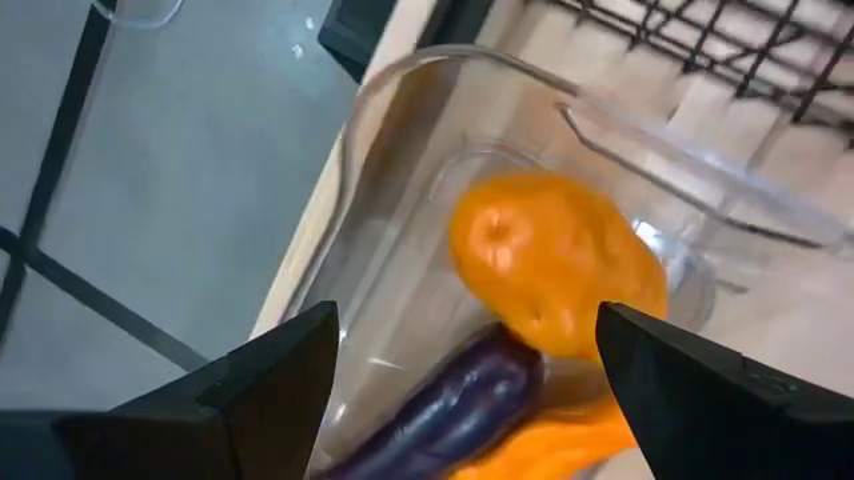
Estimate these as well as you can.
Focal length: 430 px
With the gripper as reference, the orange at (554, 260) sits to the right.
